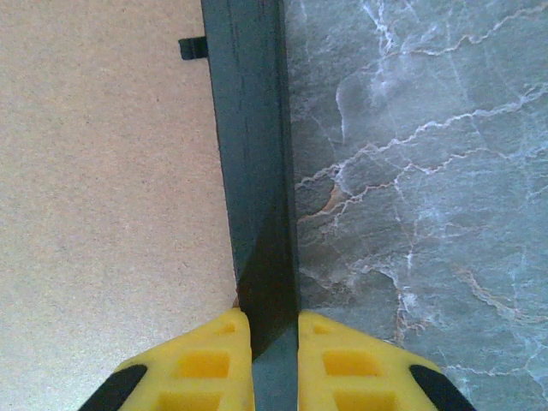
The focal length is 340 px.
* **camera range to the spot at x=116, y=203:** 9.7 centimetres
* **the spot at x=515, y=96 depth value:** 7.8 centimetres
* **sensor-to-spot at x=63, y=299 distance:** 11.1 centimetres
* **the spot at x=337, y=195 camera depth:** 9.0 centimetres
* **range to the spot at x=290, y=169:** 8.4 centimetres
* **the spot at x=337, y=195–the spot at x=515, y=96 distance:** 4.7 centimetres
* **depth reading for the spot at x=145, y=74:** 8.5 centimetres
